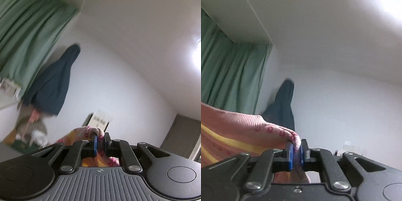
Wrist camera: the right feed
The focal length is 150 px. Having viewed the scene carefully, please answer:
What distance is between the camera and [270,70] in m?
1.868

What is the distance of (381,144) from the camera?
1.606m

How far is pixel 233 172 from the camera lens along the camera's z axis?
63 mm

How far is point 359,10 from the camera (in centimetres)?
94.6

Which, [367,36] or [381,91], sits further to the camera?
[381,91]

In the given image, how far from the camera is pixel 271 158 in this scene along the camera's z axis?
0.085 meters

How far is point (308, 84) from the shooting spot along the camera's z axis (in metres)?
1.992

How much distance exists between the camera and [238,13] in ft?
4.149

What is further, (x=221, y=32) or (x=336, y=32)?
(x=221, y=32)

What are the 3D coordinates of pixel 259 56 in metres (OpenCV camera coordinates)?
(-0.510, -0.536, 1.718)

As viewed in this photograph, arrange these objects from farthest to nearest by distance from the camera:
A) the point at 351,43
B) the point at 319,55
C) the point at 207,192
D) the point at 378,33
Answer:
the point at 319,55
the point at 351,43
the point at 378,33
the point at 207,192

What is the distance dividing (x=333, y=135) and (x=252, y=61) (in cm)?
133.3

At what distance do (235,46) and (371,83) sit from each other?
6.229 feet

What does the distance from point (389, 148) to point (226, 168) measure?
6.435 feet

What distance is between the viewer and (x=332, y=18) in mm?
1134

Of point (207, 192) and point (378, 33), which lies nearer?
point (207, 192)

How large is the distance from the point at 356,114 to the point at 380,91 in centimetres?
47.0

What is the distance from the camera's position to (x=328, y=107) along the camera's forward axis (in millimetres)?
1866

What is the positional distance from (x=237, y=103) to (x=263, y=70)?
0.485 m

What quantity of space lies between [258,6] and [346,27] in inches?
32.33

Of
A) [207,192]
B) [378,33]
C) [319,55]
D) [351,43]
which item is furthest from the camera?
[319,55]

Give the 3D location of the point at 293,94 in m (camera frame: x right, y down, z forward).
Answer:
(-0.110, -0.079, 1.989)

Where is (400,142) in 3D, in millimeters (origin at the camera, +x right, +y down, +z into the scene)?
(1267, 517, 1546)
